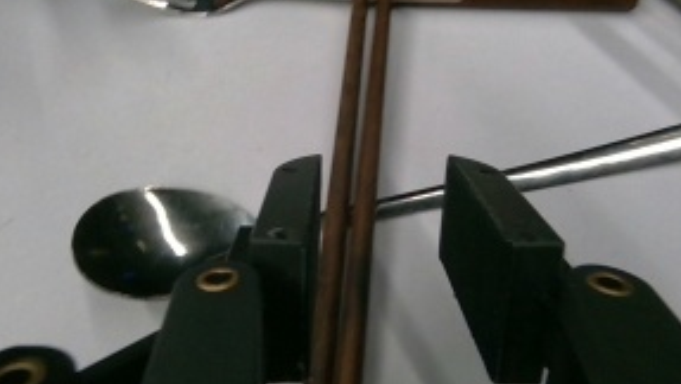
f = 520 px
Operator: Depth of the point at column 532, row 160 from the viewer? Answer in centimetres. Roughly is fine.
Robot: 15 cm, roughly.
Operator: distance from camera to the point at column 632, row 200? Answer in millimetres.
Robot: I'd estimate 143 mm.
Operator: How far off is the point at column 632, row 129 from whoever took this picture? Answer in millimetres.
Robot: 153 mm or so.
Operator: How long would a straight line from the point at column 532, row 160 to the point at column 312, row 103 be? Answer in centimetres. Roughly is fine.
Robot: Roughly 7 cm.
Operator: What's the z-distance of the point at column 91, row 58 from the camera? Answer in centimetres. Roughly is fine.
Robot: It's roughly 20 cm from the lens.
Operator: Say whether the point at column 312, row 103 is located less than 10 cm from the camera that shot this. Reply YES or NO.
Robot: NO
